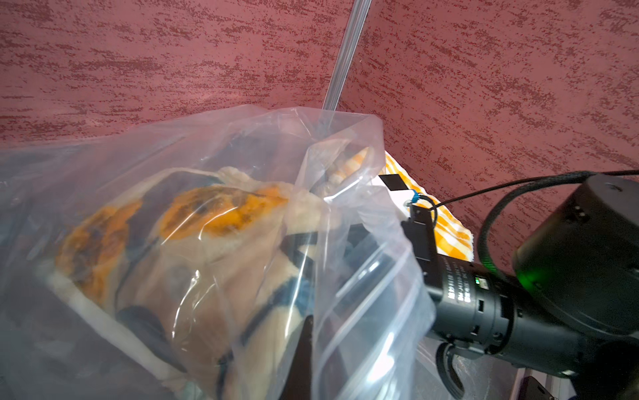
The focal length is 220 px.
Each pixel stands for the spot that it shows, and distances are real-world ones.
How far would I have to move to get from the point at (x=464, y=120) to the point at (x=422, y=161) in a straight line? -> 13.2 cm
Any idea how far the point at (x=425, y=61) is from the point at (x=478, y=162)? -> 26.1 cm
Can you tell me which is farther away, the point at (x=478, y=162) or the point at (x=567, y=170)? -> the point at (x=478, y=162)
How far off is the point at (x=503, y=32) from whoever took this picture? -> 43.5 cm
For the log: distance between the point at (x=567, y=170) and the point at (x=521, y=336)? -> 46.1 cm
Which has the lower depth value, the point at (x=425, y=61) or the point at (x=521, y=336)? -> the point at (x=521, y=336)
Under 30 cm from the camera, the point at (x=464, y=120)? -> no
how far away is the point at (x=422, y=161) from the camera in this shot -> 61.5 cm
